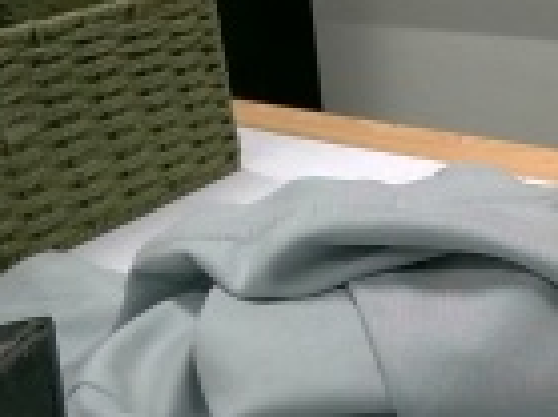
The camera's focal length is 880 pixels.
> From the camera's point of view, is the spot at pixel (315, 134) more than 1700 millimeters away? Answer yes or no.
no
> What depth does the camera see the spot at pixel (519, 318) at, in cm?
around 22.2 centimeters
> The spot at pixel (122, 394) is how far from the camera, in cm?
around 26.7 centimeters
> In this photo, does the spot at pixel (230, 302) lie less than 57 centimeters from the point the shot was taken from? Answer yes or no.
yes
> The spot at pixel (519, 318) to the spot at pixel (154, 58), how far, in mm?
around 341 millimeters
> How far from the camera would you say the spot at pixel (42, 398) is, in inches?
around 3.5 inches
